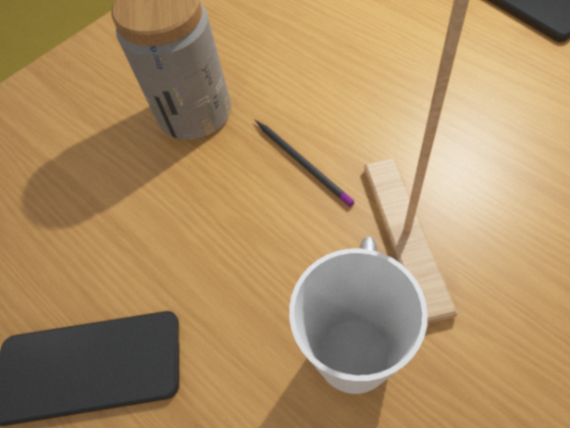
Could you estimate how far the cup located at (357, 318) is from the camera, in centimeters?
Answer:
39.6
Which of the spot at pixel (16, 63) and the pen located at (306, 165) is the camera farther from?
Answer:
spot at pixel (16, 63)
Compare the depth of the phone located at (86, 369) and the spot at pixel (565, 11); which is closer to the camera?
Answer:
phone located at (86, 369)
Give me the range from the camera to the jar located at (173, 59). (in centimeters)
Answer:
42.5
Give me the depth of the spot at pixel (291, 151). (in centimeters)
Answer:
49.0
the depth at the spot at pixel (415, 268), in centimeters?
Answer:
40.9
